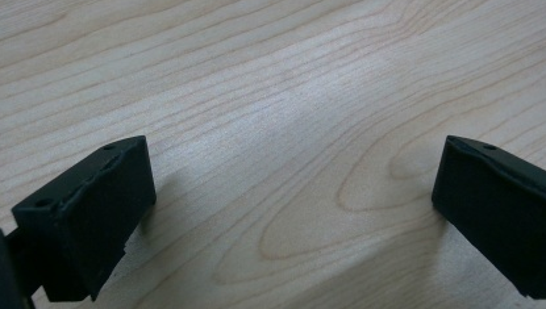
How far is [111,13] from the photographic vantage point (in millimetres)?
128

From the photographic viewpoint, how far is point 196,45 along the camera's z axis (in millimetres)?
122

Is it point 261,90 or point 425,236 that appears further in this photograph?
point 261,90

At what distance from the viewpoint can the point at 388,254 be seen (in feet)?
0.298

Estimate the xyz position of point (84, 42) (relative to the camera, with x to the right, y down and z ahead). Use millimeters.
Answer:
(-81, -48, 121)

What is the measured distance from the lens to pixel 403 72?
0.388 ft

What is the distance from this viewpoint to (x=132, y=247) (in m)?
0.090

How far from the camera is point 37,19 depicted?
0.414ft

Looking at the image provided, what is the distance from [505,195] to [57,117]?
0.142 meters

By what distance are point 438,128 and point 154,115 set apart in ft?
0.356

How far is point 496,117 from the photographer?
0.364 feet

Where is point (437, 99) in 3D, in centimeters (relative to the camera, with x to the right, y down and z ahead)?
(6.6, -2.2, 11.4)

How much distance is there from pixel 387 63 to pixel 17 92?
5.86 inches

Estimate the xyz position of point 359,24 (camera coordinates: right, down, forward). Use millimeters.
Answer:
(39, -59, 128)

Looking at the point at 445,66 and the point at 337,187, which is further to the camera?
the point at 445,66

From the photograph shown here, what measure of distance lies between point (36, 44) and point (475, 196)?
0.169 meters

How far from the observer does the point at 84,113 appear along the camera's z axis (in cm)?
10.8

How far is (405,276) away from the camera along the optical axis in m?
0.088

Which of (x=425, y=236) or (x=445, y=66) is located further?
(x=445, y=66)

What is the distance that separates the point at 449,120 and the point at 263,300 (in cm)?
9.5

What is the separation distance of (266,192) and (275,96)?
0.127ft
